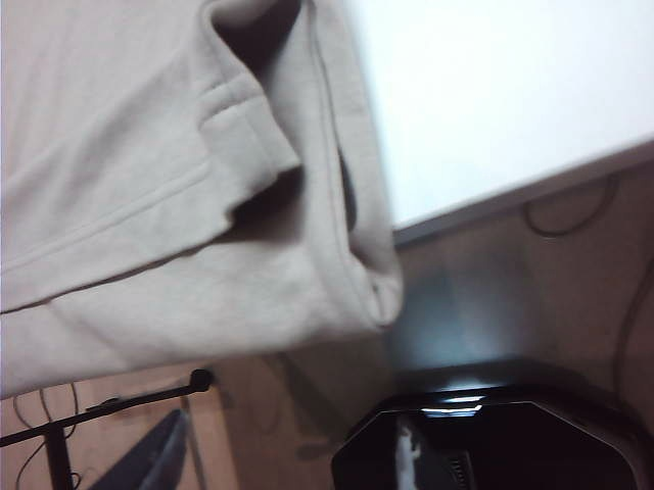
<question>How far from the camera would you say point x=315, y=16 is (cm)? Answer in JSON.</question>
<answer>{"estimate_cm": 12}</answer>
<question>How far from the camera would you say point x=244, y=341 is (cm)? Answer in JSON.</question>
<answer>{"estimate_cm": 14}</answer>
<question>How far from the camera would you say point x=7, y=62 is (cm)? Answer in JSON.</question>
<answer>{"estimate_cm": 25}</answer>
